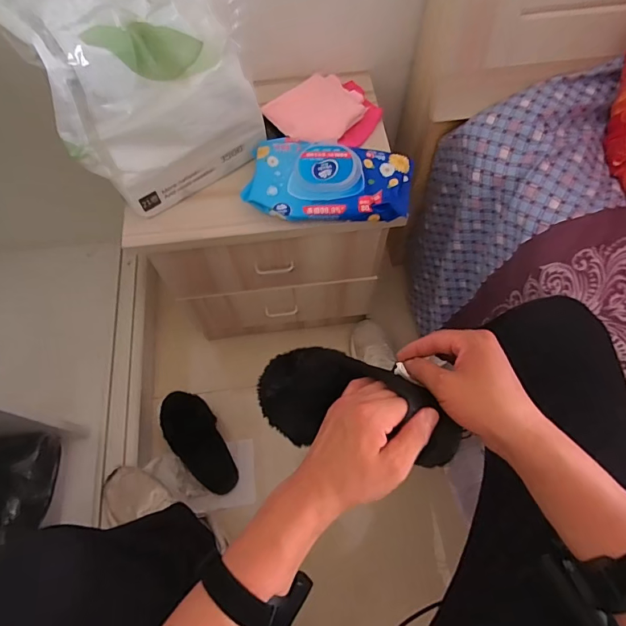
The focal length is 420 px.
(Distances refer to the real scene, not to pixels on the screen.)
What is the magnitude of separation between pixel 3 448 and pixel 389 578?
2.591ft

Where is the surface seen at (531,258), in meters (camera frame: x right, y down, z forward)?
(0.316, -0.080, 0.615)

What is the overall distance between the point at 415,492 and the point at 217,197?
719mm

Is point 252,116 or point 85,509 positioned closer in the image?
point 252,116

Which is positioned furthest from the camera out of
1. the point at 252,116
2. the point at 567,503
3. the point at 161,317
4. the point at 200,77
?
the point at 161,317

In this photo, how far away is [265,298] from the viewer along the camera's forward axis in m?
0.859

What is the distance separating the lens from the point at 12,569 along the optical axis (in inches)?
14.81

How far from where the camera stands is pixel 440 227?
849 millimetres

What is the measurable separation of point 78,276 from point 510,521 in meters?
1.031

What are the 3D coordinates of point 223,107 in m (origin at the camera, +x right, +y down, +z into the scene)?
(-0.124, -0.283, 0.585)

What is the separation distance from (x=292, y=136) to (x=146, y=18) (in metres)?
0.252

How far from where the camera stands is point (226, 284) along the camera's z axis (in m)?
0.799

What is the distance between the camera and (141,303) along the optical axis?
1.017 m

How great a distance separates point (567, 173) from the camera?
612mm

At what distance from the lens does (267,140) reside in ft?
2.237

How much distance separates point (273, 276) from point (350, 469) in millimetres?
502

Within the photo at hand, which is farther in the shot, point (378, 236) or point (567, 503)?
point (378, 236)

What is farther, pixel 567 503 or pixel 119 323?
pixel 119 323

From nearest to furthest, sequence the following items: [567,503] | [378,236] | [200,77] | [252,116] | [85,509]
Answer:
[567,503] < [200,77] < [252,116] < [378,236] < [85,509]

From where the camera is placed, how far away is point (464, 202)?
0.711 meters

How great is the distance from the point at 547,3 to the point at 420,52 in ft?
0.669

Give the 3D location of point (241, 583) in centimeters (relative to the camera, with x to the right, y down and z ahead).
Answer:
(-5.3, 20.1, 31.6)

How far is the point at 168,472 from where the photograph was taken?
3.046 feet
